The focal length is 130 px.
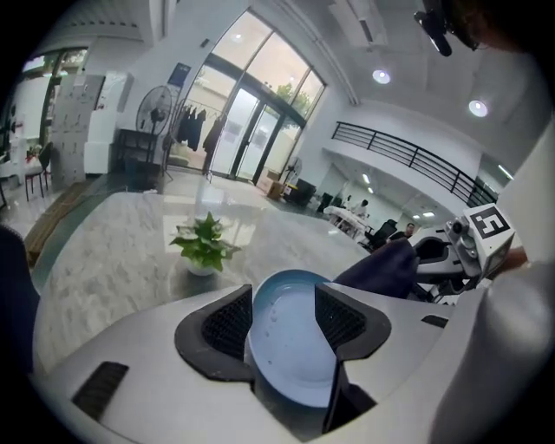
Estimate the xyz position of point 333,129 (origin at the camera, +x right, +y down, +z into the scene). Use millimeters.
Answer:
(2032, -3639, 4391)

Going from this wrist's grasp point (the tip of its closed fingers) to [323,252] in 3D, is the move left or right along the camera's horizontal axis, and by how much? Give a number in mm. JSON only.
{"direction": "right", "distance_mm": 155}

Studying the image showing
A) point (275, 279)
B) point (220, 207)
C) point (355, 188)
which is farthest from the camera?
point (355, 188)

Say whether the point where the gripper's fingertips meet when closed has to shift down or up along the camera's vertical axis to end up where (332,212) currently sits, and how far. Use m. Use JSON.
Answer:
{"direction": "up", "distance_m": 0.194}

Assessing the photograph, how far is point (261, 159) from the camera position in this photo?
376.3 cm

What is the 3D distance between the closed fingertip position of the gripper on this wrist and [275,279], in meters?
0.145

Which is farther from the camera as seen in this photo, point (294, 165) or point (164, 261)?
point (294, 165)

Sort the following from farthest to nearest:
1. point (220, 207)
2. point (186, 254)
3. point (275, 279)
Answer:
point (220, 207), point (275, 279), point (186, 254)

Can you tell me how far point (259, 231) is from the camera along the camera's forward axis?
16.77 inches

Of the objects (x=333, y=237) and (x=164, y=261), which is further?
(x=333, y=237)

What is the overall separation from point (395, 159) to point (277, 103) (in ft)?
12.748

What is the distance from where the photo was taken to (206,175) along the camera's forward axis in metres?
2.979

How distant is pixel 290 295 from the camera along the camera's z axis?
0.247m

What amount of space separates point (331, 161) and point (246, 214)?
6130mm

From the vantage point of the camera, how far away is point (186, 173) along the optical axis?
259.8 centimetres

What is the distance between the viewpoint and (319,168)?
206.72 inches

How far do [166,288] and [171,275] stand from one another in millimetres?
26

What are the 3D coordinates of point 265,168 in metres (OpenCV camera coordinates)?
(-0.516, -1.680, 3.994)

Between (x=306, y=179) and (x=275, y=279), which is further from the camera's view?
(x=306, y=179)

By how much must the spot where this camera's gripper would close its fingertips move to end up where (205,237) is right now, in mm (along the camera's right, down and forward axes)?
(-124, -30, 70)

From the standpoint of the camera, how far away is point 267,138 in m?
3.462

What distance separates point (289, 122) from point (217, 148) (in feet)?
7.652

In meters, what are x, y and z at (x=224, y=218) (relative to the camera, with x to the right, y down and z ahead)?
(-0.179, -0.007, 0.387)

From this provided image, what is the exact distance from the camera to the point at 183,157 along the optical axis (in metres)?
2.479

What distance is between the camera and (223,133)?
2689 mm

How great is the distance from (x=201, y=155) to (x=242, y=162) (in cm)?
112.0

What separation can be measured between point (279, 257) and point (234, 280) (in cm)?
14.8
